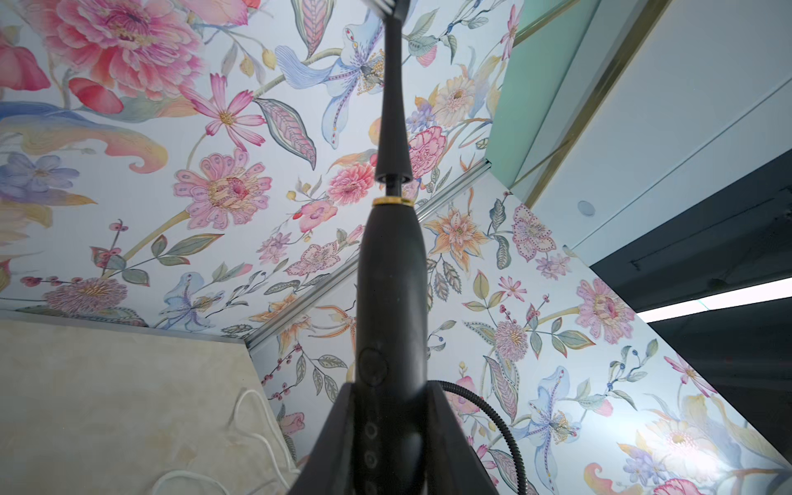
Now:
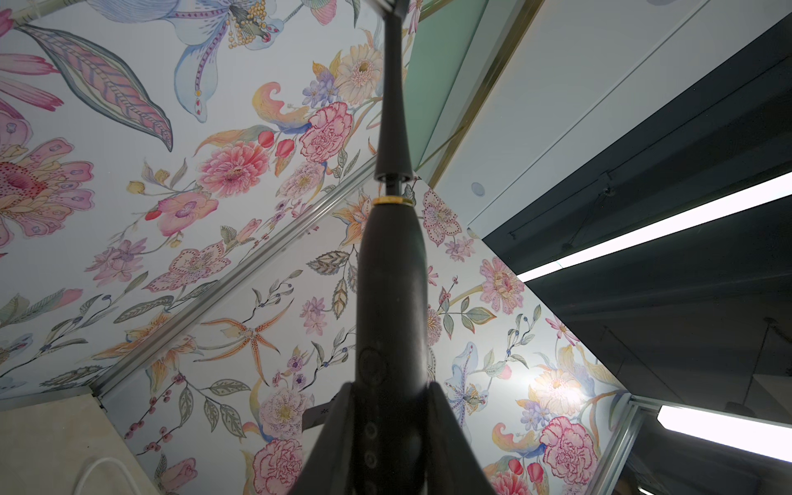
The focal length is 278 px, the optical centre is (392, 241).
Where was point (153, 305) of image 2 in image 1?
[287, 285]
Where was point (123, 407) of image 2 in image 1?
[261, 361]
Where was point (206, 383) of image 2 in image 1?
[315, 355]
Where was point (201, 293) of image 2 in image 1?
[318, 282]
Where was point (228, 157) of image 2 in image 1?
[348, 174]
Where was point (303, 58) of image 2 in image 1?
[408, 95]
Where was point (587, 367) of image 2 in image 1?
[729, 428]
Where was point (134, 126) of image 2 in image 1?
[296, 153]
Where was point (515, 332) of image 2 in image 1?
[620, 365]
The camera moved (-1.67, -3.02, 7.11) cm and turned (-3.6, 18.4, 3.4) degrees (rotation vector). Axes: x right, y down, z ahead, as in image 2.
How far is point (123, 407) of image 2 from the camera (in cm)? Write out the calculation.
Same point in image 1: (261, 361)
Lens distortion: small, but non-square pixels can throw off triangulation
Depth ≈ 63.5 cm
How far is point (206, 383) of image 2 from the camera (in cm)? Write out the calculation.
Same point in image 1: (315, 355)
Lens distortion: small, but non-square pixels can throw off triangulation
Depth ≈ 67.6 cm
